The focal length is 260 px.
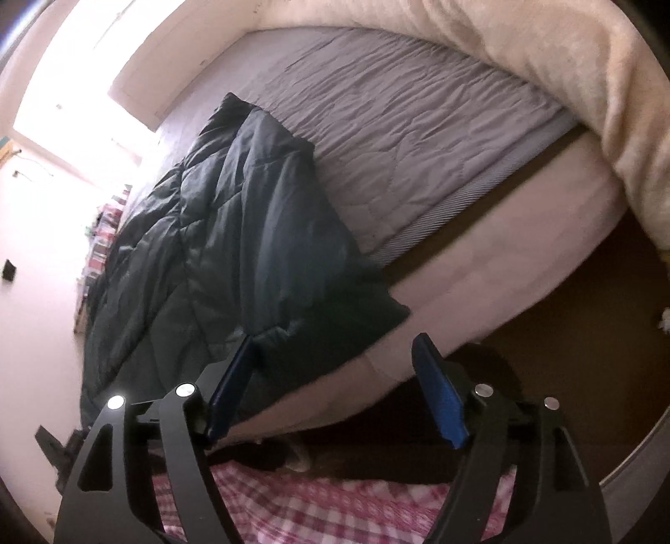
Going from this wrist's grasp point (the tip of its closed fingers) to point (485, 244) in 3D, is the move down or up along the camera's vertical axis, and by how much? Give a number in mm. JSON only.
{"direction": "up", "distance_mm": 54}

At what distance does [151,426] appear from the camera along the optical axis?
0.053 metres

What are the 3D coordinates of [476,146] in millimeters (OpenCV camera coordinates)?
(100, -89, 144)

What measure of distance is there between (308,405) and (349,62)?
387mm

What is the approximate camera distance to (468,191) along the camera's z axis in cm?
14.0

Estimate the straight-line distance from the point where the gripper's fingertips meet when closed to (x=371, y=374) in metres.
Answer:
0.041

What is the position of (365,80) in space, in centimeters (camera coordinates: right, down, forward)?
(3.7, -21.7, 22.8)

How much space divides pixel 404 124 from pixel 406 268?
12.5 centimetres

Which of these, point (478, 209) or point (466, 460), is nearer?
point (466, 460)

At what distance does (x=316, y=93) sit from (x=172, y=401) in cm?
33.5

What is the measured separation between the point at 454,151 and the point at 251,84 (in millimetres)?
502

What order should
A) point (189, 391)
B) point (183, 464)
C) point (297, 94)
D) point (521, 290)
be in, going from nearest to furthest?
point (183, 464) → point (189, 391) → point (521, 290) → point (297, 94)

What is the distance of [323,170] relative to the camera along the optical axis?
20.8 cm

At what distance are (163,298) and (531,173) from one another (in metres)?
0.307

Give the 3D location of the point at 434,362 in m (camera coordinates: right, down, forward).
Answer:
(0.038, 0.033, 0.087)

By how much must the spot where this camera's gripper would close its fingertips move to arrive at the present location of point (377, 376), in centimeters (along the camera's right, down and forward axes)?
(2.6, 2.7, 2.2)

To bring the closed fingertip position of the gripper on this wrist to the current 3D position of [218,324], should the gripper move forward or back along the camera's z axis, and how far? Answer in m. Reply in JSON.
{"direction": "forward", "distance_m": 0.048}

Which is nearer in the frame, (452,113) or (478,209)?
(478,209)

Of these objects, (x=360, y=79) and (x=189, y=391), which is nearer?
(x=189, y=391)

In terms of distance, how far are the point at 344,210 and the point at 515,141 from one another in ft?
0.454

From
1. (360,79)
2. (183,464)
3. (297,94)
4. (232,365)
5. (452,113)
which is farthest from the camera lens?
(297,94)

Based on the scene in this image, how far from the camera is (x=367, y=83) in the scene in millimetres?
225

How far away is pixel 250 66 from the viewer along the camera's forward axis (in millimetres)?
530

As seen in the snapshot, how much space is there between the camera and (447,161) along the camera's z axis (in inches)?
6.00

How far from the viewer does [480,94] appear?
0.152 meters

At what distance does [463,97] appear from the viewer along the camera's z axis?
0.524ft

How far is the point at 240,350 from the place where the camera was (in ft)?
0.323
